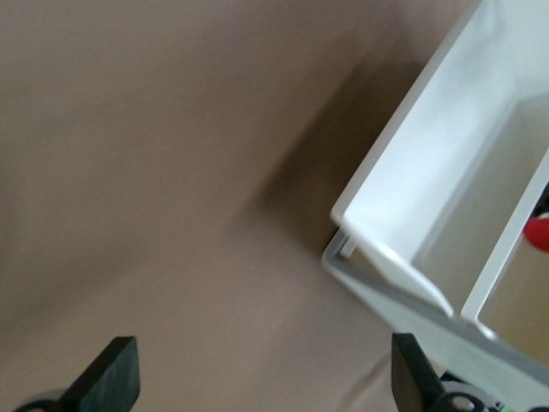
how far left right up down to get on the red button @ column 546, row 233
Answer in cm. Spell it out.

twenty-two centimetres right, zero centimetres up

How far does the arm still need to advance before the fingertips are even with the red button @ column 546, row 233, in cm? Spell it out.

nineteen centimetres

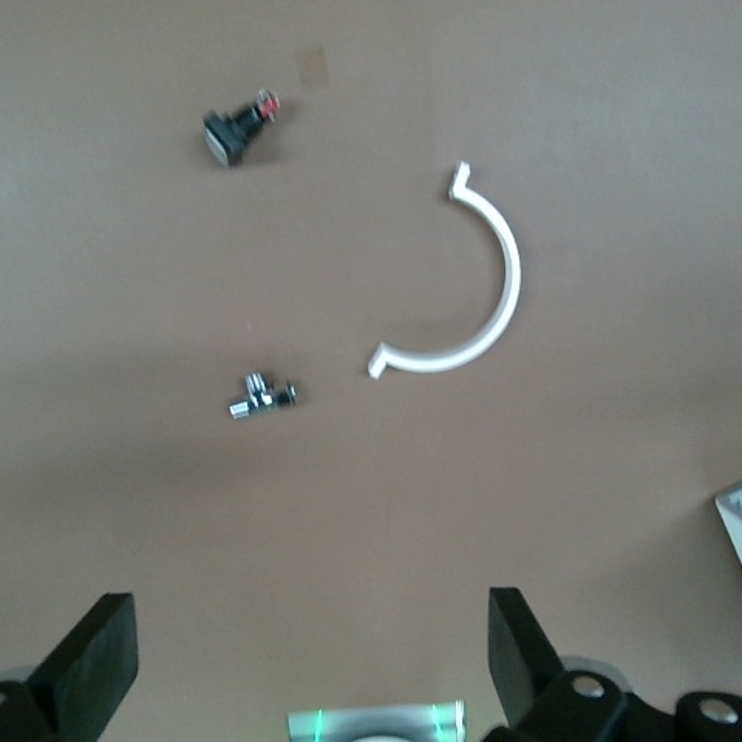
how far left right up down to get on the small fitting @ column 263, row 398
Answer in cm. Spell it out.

seven centimetres left, one centimetre up

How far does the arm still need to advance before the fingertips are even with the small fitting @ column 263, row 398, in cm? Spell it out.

thirty-eight centimetres

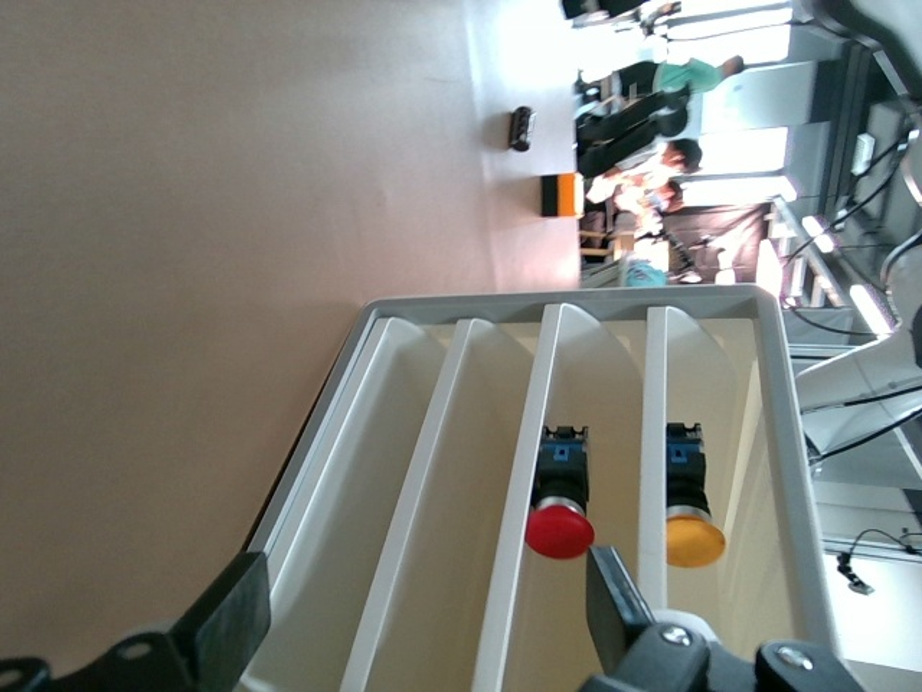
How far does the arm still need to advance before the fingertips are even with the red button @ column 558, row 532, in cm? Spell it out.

twelve centimetres

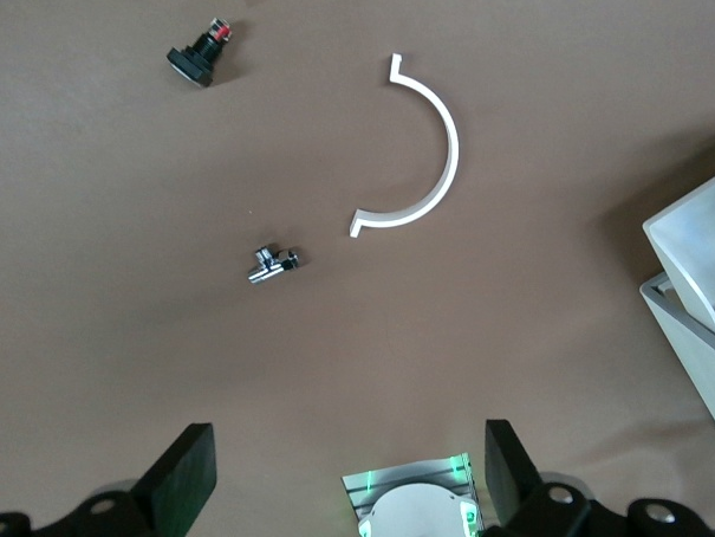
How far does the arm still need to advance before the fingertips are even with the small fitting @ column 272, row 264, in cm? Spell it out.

thirty-seven centimetres

